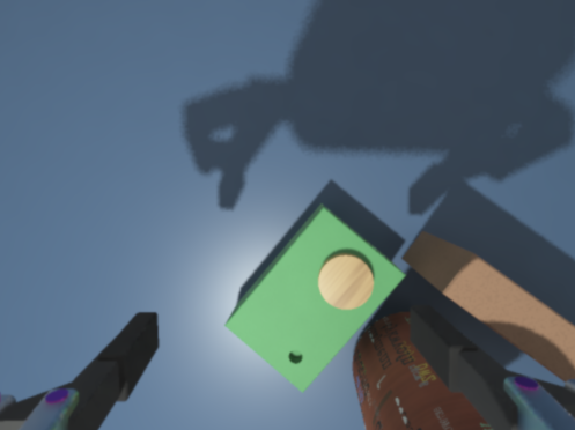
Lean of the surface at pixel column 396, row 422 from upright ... 0°
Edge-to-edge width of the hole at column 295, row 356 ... 7 mm
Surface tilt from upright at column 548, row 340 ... 90°
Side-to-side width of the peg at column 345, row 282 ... 27 mm
